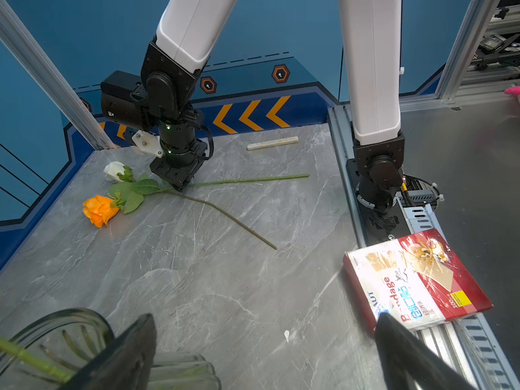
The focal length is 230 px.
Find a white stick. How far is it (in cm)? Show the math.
Pixel: (290, 140)
Endpoints: (246, 148), (298, 139)
Size in the image = sqrt((298 - 246)**2 + (148 - 139)**2) = 53 px
Physical size ~ 13.3 cm
Distance from the camera = focal length * physical size / size in the image = 230 * 13.3 / 53 = 57.7 cm
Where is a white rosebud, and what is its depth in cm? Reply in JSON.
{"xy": [114, 168], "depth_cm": 54.7}
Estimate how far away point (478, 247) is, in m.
0.348
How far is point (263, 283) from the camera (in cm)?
36.4
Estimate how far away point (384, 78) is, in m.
0.255
